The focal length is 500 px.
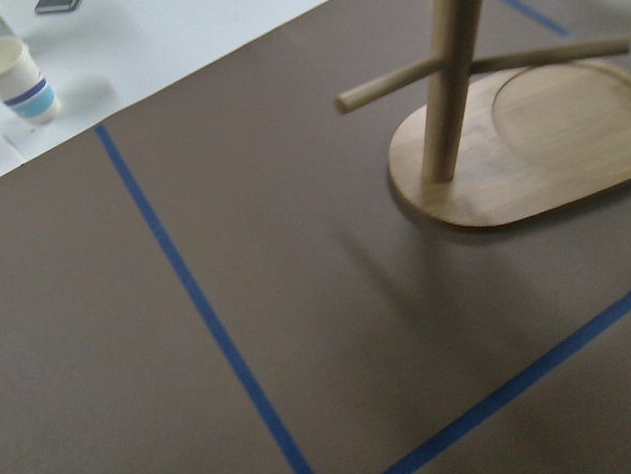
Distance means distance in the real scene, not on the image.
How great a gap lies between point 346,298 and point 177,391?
0.137 metres

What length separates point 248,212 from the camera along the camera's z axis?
42.2 centimetres

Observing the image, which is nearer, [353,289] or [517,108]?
[353,289]

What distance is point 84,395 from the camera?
0.353 meters

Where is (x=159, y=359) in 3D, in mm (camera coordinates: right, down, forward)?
(-113, 89, 361)

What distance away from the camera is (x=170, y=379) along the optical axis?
0.352 metres

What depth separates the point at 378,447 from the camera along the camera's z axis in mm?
314

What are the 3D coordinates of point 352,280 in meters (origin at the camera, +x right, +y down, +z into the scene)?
(0.028, 0.033, 0.378)

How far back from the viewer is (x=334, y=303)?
0.369 metres

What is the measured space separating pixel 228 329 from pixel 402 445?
0.475ft

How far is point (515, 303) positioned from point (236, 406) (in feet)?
0.675

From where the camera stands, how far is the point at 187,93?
51.1 centimetres

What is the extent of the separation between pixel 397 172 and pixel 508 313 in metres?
0.145

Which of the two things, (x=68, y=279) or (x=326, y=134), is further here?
(x=326, y=134)

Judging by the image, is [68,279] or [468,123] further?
[468,123]

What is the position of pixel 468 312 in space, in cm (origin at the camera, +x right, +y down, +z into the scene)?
(10.8, 5.3, 35.5)

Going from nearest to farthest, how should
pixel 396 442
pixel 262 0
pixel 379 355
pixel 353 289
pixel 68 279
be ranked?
pixel 396 442, pixel 379 355, pixel 353 289, pixel 68 279, pixel 262 0

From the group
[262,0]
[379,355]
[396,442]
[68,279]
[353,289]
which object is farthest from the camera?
[262,0]

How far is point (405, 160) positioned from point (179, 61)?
38.5 cm

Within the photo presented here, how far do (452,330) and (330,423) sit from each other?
0.105m

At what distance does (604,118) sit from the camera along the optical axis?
430 mm

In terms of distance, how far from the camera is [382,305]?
36.5cm

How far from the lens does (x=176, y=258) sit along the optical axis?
1.331ft
